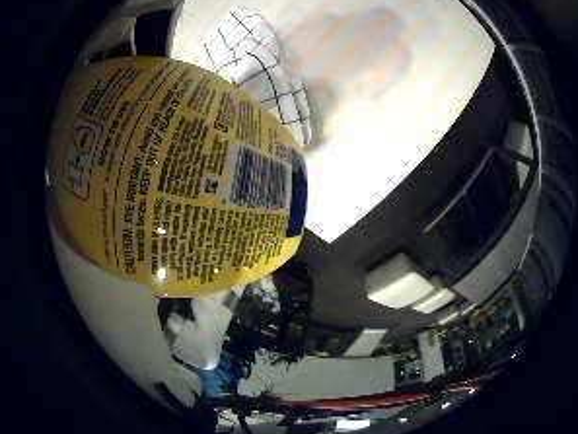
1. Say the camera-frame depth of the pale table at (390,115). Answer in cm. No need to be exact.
20 centimeters
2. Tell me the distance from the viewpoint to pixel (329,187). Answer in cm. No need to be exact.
31 centimeters
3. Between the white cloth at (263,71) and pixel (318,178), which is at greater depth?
pixel (318,178)
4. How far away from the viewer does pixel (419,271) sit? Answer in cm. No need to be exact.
97 centimeters
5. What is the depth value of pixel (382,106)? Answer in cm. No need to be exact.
19 centimeters
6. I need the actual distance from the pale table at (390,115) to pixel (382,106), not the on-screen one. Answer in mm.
26 millimeters
